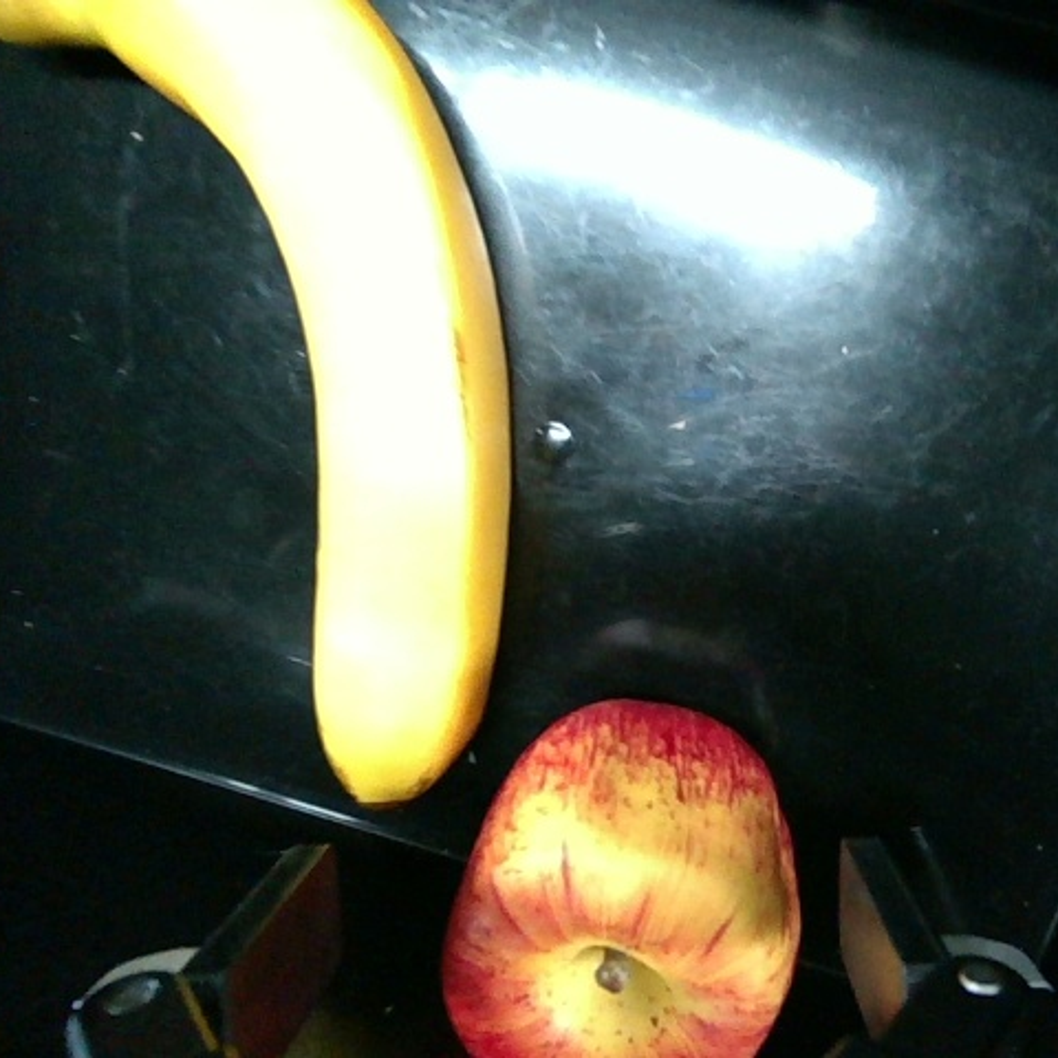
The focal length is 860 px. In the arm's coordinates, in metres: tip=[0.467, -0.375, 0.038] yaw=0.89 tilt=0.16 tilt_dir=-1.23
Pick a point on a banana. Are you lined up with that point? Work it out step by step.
Banana: pixel (305, 87)
Where the gripper would land: (594, 861)
Gap right in the image ≈ -0.049 m
Gap up in the image ≈ 0.142 m
Image right, in the arm's axes = (cos(yaw), sin(yaw)) = (cos(0.89), sin(0.89)) = (0.629, 0.777)
Image up, in the arm's axes = (-sin(yaw), cos(yaw)) = (-0.777, 0.629)
Move = gap right × image right + gap up × image up = -0.049 × (0.629, 0.777) + 0.142 × (-0.777, 0.629) = (-0.141, 0.051) m
New position = tip + move = (0.467, -0.375) + (-0.141, 0.051) = (0.326, -0.324) m
Length of the move = √((-0.141)² + 0.051²) = 0.150 m
Lined up (within 0.02 m)? 0.150 ≥ 0.02, so no
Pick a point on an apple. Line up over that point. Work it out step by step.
Apple: pixel (624, 915)
Where the gripper would land: (594, 861)
Gap right in the image ≈ 0.007 m
Gap up in the image ≈ 0.003 m
Image right, in the arm's axes = (cos(yaw), sin(yaw)) = (cos(0.89), sin(0.89)) = (0.629, 0.777)
Image up, in the arm's axes = (-sin(yaw), cos(yaw)) = (-0.777, 0.629)
Move = gap right × image right + gap up × image up = 0.007 × (0.629, 0.777) + 0.003 × (-0.777, 0.629) = (0.002, 0.007) m
New position = tip + move = (0.467, -0.375) + (0.002, 0.007) = (0.469, -0.368) m
Length of the move = √(0.002² + 0.007²) = 0.007 m
Lined up to begin with (within 0.02 m)? 0.007 < 0.02, so yes
